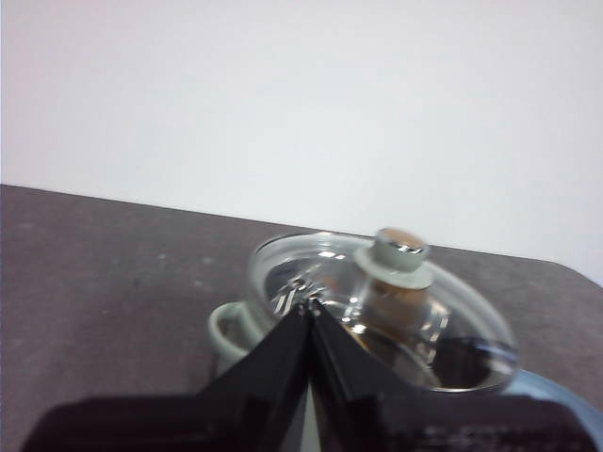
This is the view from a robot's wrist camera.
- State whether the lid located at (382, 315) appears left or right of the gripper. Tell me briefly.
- The lid located at (382, 315) lies to the gripper's right.
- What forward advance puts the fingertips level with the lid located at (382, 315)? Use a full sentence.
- Counting only the direction the gripper points, the lid located at (382, 315) is ahead of the jaw tips by 21.9 centimetres.
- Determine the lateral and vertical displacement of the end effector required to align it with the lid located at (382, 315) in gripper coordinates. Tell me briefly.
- You'd move 6.6 centimetres to the right and 13.9 centimetres down.
